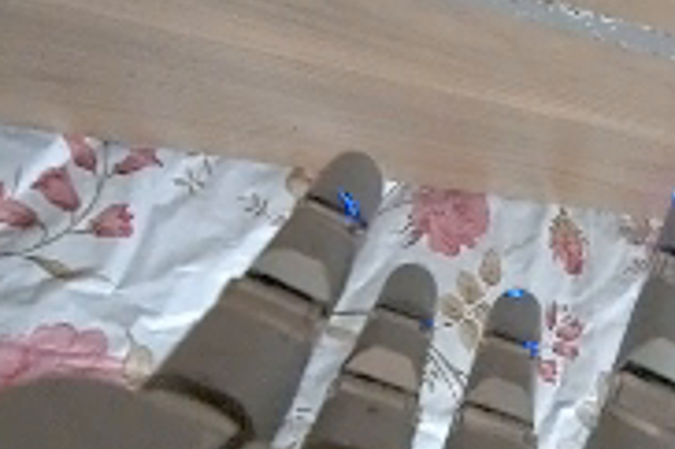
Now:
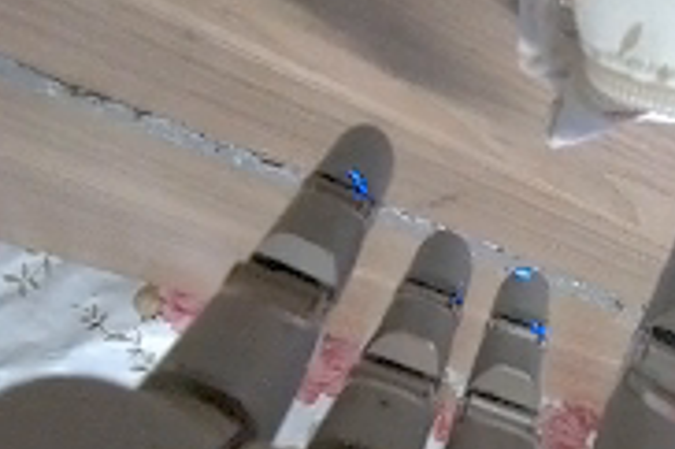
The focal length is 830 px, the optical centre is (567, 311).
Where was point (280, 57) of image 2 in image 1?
out of view
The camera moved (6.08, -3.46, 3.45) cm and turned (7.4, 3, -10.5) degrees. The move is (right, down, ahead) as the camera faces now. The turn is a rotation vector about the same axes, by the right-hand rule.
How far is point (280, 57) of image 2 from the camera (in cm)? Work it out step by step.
Match in image 1: out of view, so can't triangulate
Depth ≈ 21.5 cm
